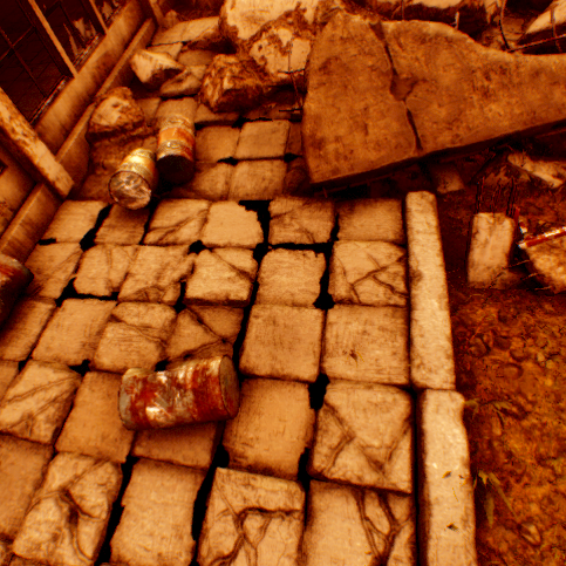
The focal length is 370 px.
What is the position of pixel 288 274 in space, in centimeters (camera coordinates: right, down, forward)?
(6, -9, 433)

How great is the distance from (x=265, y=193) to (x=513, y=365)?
361 cm

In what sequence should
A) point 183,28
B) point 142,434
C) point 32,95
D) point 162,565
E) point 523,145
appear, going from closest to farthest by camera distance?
point 162,565 < point 142,434 < point 523,145 < point 32,95 < point 183,28

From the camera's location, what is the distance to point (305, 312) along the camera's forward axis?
3.96m

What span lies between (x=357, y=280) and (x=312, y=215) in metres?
1.15

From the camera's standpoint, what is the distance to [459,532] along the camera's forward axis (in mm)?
2746

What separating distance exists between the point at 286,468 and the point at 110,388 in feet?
6.53

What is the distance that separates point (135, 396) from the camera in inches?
120

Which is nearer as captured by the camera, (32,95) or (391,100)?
(391,100)

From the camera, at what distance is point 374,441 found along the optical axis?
10.3 ft

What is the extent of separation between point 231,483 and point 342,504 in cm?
92

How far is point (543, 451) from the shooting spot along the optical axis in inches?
125

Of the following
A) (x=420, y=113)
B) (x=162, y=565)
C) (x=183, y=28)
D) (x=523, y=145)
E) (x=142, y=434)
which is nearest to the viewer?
(x=162, y=565)

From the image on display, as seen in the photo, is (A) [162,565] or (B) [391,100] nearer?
(A) [162,565]

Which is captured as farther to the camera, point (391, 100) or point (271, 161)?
point (271, 161)

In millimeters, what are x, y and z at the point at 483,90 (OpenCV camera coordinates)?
(2324, -2235, 4533)

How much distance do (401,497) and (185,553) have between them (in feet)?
5.88

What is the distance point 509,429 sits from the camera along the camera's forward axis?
130 inches

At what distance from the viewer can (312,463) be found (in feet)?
10.3

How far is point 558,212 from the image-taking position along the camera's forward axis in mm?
4553

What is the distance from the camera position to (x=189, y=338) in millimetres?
4043

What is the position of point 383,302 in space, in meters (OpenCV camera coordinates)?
(1.02, 0.21, 3.90)

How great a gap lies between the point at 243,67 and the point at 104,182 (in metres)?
2.94
